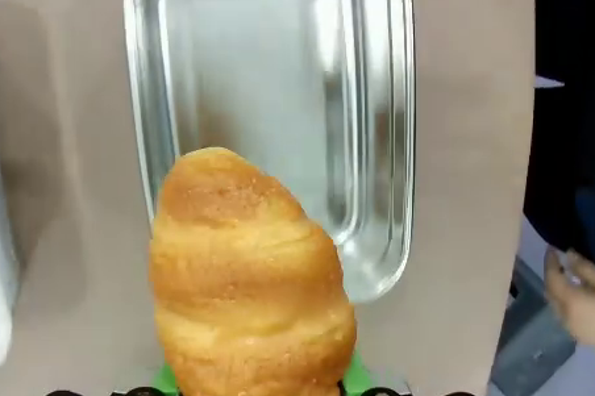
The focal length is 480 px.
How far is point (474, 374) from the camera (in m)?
0.360
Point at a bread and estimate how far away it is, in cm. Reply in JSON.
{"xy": [254, 309], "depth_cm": 9.8}
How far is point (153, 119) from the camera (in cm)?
21.3
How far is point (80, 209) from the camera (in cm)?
26.1
